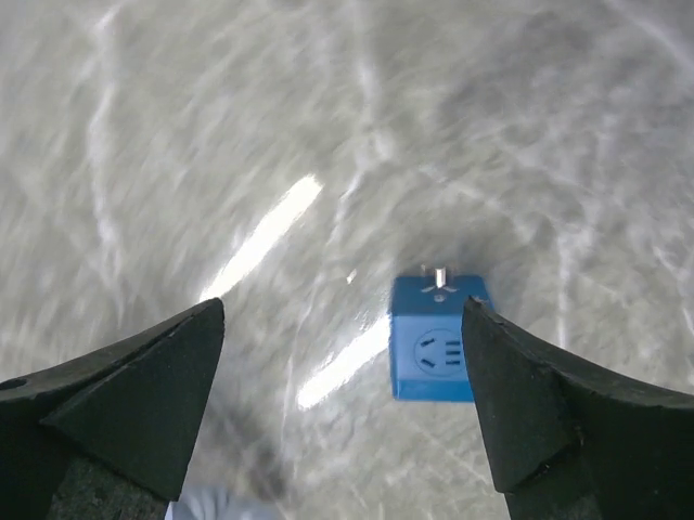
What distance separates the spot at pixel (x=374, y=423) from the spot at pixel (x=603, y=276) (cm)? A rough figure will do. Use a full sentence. The distance from the spot at pixel (x=374, y=423) to the spot at pixel (x=603, y=276) is 20cm.
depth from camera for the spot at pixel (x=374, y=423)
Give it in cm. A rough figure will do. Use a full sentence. The range from the camera to the spot at pixel (x=374, y=423) is 34cm.
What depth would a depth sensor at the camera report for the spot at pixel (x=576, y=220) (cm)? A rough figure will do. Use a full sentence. In this image, the depth of the spot at pixel (x=576, y=220) is roughly 27cm.
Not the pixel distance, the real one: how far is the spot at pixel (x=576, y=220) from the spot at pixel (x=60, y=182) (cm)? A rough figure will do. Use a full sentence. The vector from the spot at pixel (x=576, y=220) to the spot at pixel (x=60, y=182) has a length of 36cm.
